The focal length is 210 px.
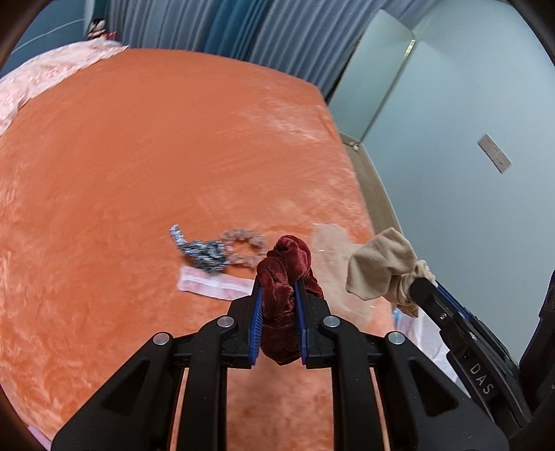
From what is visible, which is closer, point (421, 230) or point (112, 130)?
point (112, 130)

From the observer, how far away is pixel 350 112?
1.768 m

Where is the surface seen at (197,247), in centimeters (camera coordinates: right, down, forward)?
(-11.1, 3.0, 27.8)

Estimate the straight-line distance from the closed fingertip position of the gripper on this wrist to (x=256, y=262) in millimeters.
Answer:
196

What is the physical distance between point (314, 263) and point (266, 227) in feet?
0.352

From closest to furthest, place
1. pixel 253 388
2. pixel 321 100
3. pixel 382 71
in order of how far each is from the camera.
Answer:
pixel 253 388 < pixel 321 100 < pixel 382 71

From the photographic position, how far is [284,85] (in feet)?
3.064

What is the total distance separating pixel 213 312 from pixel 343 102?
2031mm

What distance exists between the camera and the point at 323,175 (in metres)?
0.544

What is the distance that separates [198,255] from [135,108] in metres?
0.526

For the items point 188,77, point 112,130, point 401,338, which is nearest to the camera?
point 401,338

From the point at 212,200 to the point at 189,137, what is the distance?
0.208 meters

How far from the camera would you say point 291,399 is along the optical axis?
222 millimetres

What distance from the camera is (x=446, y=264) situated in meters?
0.914

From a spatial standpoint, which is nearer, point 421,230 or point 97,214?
point 97,214

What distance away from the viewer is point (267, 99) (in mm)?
735

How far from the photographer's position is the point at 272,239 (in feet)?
1.216

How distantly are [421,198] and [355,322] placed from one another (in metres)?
1.259

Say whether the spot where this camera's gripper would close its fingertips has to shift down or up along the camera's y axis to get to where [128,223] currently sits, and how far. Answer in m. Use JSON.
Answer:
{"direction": "up", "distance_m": 0.038}

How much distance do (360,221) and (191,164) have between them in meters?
0.405

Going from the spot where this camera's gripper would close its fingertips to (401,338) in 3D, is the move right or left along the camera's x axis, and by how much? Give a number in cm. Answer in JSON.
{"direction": "right", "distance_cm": 4.6}

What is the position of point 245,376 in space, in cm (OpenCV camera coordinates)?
(-4.3, 19.7, 22.6)

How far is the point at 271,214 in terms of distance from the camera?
1.323ft

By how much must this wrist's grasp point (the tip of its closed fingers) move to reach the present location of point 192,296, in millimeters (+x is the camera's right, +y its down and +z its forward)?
(-118, 62, 137)

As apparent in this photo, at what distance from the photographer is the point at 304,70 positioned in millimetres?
1456

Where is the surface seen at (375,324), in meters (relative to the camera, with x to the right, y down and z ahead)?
(0.181, 0.183, 0.338)

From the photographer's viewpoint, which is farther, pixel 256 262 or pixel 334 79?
pixel 334 79
